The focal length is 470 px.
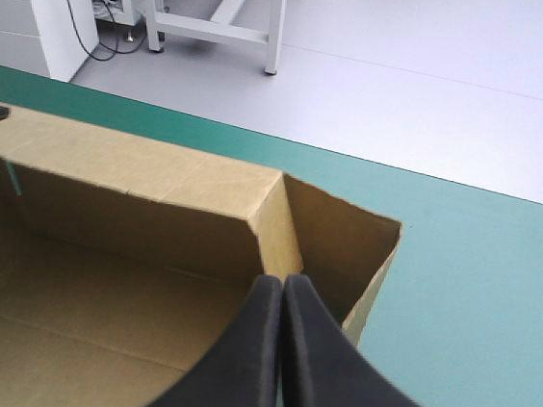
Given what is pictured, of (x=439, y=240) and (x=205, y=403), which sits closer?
(x=205, y=403)

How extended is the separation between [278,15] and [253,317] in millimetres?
1831

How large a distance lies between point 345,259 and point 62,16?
5.394ft

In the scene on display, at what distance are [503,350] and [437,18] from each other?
220.3 cm

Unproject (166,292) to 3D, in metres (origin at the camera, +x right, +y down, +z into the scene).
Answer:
(-0.113, 0.094, 0.515)

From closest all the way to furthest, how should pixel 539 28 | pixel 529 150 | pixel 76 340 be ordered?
pixel 76 340 < pixel 529 150 < pixel 539 28

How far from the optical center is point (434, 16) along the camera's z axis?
7.702 ft

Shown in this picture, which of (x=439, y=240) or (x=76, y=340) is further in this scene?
(x=439, y=240)

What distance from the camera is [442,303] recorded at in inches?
21.27

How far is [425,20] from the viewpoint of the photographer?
231.6 centimetres

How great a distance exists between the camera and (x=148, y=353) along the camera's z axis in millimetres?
471

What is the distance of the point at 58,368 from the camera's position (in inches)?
17.85

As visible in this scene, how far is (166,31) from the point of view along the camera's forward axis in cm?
199.7

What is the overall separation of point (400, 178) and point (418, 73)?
4.914ft

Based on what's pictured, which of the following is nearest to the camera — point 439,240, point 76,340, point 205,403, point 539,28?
point 205,403

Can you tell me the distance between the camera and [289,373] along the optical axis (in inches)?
3.81

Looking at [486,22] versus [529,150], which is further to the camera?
[486,22]

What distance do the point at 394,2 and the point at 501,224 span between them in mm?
2116

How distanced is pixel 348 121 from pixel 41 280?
140.3cm

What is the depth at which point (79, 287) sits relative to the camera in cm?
51.0

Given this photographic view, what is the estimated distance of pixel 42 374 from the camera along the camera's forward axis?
449 mm

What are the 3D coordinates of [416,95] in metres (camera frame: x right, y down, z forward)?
(0.581, -0.433, 1.893)

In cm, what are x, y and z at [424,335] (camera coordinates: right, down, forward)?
(16.2, 14.0, 51.3)
